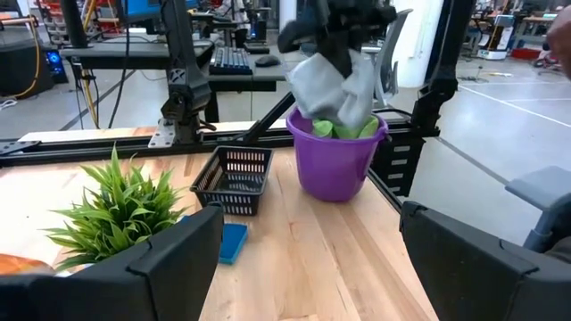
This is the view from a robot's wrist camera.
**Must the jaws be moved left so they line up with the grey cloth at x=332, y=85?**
No.

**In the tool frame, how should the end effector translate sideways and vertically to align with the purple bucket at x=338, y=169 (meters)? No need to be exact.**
0.07 m right / 0.11 m down.

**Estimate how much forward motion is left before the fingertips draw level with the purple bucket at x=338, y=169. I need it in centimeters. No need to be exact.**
33 cm.

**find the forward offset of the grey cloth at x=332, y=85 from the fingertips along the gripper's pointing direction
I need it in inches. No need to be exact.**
13 in.

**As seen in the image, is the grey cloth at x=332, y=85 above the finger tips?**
Yes.

